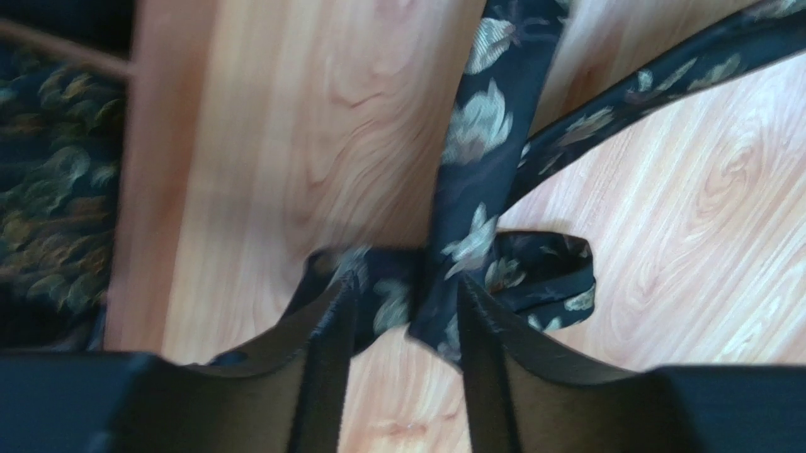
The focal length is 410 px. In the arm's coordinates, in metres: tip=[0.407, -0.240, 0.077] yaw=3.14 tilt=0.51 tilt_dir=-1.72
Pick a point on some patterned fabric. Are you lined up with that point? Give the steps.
Patterned fabric: at (63, 106)
Where the gripper would land: (398, 224)
Offset right in the picture ~ -0.102 m
Offset up in the picture ~ 0.062 m
Picture right, in the arm's axes = (cos(yaw), sin(yaw)) = (cos(3.14), sin(3.14)) = (-1.000, 0.002)
Picture up, in the arm's axes = (-sin(yaw), cos(yaw)) = (-0.002, -1.000)
Move = offset right * picture right + offset up * picture up = -0.102 * (-1.000, 0.002) + 0.062 * (-0.002, -1.000) = (0.102, -0.062) m
Target = tip + move = (0.407, -0.240) + (0.102, -0.062) = (0.509, -0.302) m
Length of the move = sqrt(0.102**2 + (-0.062)**2) = 0.119 m
Lined up (within 0.02 m)? 0.119 >= 0.02, so no
